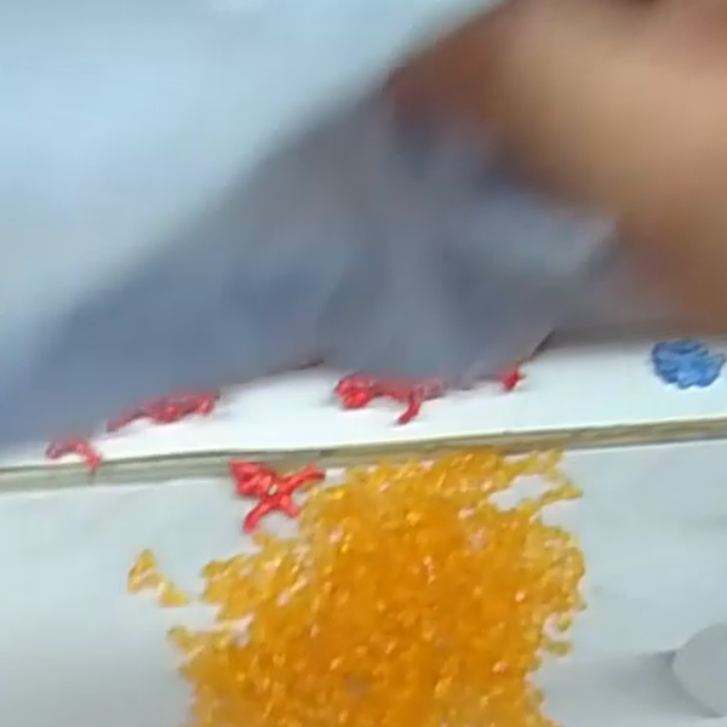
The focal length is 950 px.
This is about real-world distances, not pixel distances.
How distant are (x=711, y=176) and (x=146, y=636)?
386 mm

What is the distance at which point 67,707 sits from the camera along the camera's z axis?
412 mm

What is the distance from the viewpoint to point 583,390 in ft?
1.702

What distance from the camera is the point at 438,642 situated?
440mm

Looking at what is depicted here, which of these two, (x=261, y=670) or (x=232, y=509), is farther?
(x=232, y=509)

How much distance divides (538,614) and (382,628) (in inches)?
3.28

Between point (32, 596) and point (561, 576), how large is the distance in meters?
0.261

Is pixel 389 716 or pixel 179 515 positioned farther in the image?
pixel 179 515

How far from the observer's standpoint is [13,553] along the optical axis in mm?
451

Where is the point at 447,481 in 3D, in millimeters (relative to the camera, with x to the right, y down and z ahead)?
(44, 63, 500)

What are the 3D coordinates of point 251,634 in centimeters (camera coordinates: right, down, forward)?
(-5.2, 12.8, 43.4)

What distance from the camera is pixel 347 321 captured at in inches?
5.65

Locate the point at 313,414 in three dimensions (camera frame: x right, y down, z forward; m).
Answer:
(-0.027, 0.028, 0.510)

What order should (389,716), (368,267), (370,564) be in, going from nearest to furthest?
(368,267), (389,716), (370,564)

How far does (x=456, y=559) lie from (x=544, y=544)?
0.183 feet

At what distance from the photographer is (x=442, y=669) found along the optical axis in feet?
1.423

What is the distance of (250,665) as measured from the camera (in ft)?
1.387

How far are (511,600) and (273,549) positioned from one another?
0.120 m

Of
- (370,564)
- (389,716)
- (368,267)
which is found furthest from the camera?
(370,564)

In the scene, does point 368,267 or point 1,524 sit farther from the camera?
point 1,524

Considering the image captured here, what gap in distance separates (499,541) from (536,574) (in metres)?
0.025

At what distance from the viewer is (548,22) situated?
0.120 meters

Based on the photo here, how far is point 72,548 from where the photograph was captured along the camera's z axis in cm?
45.8
